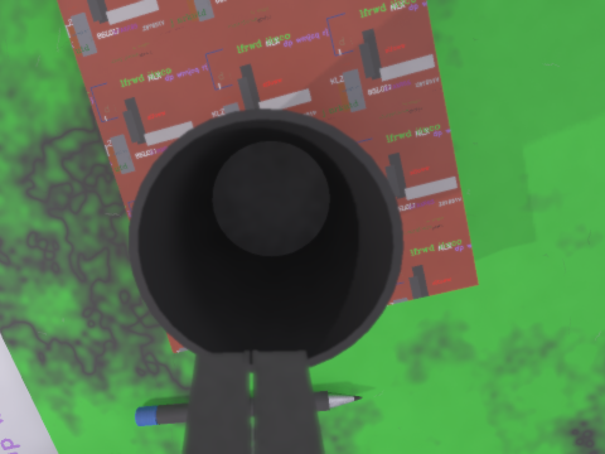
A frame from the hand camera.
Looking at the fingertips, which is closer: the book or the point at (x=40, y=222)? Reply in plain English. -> The closer one is the book.
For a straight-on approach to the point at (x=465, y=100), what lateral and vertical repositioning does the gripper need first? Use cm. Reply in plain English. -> Shift 10 centimeters to the right and 3 centimeters up.
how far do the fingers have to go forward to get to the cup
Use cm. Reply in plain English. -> Roughly 14 centimeters ahead of the tips.
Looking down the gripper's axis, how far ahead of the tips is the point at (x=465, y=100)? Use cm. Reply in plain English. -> 17 centimeters or so.
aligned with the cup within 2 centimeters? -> Nope
